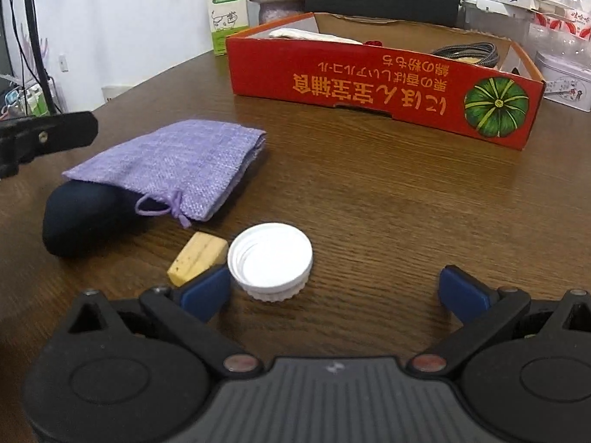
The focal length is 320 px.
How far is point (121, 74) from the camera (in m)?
0.903
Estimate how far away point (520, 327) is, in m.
0.075
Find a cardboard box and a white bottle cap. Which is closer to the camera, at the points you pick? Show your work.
Cardboard box: at (396, 77), depth: about 27.2 cm
White bottle cap: at (269, 256), depth: about 15.0 cm
Comparison: 15.0 < 27.2
Answer: white bottle cap
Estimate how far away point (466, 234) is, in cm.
18.5
